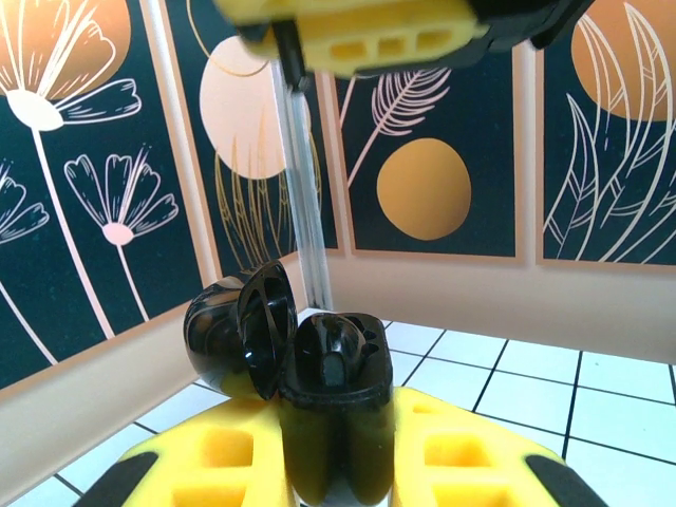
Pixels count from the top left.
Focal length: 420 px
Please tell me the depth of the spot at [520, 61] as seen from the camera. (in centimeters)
60.0 centimeters
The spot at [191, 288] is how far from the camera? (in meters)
0.675 meters
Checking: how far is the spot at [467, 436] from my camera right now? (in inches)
3.0 inches
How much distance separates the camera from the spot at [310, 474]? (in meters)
0.081 meters
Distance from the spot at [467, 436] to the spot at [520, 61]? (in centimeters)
65.7 centimeters
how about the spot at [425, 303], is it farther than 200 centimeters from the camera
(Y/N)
N
